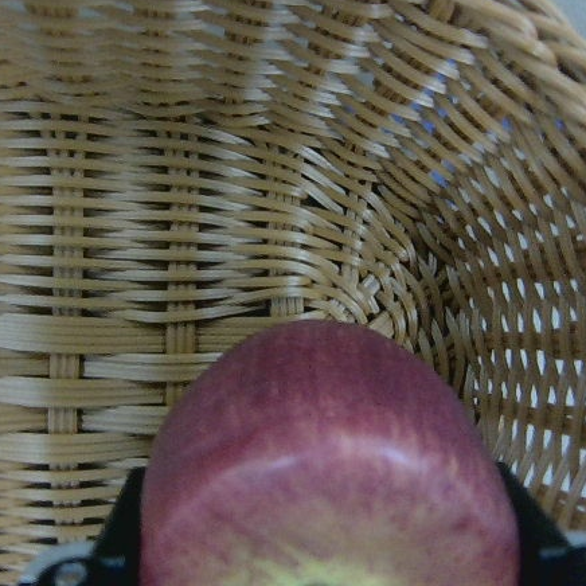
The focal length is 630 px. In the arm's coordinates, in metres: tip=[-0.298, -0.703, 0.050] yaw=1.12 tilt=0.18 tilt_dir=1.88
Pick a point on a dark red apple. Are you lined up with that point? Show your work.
Dark red apple: at (317, 461)
Going straight down, the gripper lands at: (314, 488)
Offset right in the image ≈ -0.009 m
Offset up in the image ≈ 0.021 m
Image right, in the arm's axes = (cos(yaw), sin(yaw)) = (cos(1.12), sin(1.12)) = (0.436, 0.900)
Image up, in the arm's axes = (-sin(yaw), cos(yaw)) = (-0.900, 0.436)
Move = offset right × image right + offset up × image up = -0.009 × (0.436, 0.900) + 0.021 × (-0.900, 0.436) = (-0.023, 0.001) m
Target = tip + move = (-0.298, -0.703) + (-0.023, 0.001) = (-0.321, -0.702) m
Length of the move = √((-0.023)² + 0.001²) = 0.023 m
Lined up (within 0.02 m)? 0.023 ≥ 0.02, so no
